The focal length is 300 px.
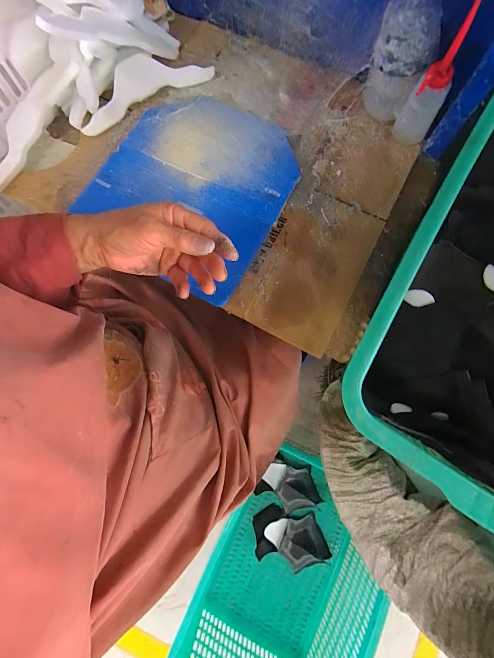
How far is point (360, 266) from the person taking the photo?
439 mm

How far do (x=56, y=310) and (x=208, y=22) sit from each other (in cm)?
63.6

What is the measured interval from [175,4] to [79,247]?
570 millimetres

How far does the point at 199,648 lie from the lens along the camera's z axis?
0.79 m

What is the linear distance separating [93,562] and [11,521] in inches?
2.65

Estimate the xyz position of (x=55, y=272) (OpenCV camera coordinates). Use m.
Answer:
(-0.195, -0.059, 0.308)

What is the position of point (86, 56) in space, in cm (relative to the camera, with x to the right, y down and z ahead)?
(-23.7, -40.6, 42.5)

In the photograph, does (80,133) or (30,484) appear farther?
(80,133)

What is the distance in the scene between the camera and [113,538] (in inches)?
11.32

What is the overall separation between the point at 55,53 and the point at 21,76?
77 millimetres

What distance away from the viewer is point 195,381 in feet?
1.46

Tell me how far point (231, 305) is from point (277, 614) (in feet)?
3.13

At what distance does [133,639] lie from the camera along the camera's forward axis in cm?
95.8

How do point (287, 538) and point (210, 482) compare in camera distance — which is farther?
point (287, 538)

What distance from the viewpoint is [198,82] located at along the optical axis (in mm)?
506

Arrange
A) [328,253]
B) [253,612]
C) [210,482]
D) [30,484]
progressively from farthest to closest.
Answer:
[253,612] → [328,253] → [210,482] → [30,484]

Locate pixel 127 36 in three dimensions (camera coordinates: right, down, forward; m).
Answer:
(-0.192, -0.472, 0.456)

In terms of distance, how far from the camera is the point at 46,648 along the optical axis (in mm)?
165

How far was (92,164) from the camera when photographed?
19.28 inches

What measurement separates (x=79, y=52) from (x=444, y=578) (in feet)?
3.03

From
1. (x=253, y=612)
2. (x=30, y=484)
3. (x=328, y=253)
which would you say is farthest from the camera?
(x=253, y=612)

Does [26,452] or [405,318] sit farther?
[405,318]

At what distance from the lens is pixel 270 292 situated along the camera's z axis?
0.44 metres
